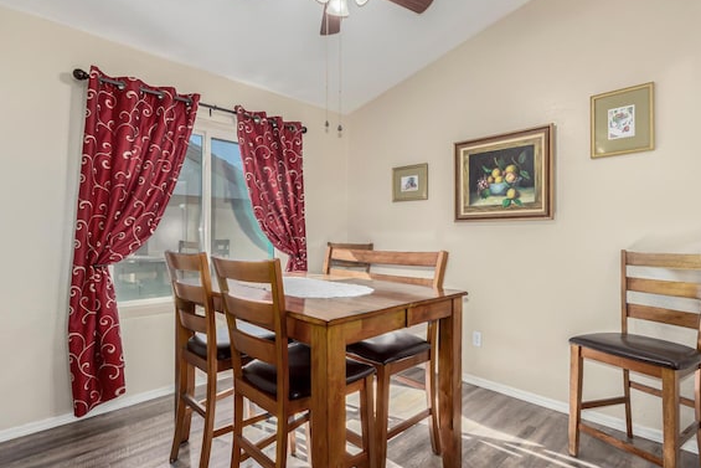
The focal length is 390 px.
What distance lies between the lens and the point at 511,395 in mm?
2807

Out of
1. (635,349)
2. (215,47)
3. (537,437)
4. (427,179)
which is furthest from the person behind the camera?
(427,179)

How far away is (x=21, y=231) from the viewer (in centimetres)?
220

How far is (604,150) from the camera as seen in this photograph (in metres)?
2.39

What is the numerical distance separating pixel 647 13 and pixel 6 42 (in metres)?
3.58

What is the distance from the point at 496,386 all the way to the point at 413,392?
0.62 meters

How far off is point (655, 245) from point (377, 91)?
2.47 m

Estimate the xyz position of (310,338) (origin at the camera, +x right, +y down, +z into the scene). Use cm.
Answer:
(-14, 36, 134)

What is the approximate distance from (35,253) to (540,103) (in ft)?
10.8

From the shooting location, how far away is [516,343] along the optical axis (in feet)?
9.20

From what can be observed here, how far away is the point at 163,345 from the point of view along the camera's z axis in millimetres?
2752

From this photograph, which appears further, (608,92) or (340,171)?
(340,171)

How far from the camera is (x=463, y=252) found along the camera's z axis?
10.1 ft

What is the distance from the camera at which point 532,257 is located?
2722mm

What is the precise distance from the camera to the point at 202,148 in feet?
10.0

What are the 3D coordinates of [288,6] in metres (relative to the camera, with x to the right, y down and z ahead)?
(-0.40, -1.45, 2.52)

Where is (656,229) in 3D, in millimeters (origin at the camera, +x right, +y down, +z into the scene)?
(1717, -28, 2219)

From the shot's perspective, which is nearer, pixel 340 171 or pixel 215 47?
pixel 215 47

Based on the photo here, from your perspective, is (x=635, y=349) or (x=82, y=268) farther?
(x=82, y=268)

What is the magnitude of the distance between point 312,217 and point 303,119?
3.00ft

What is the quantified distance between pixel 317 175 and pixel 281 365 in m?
2.58

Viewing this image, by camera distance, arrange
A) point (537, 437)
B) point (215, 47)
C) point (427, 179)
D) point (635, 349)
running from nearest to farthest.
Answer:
point (635, 349)
point (537, 437)
point (215, 47)
point (427, 179)

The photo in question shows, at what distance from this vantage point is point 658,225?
2216mm
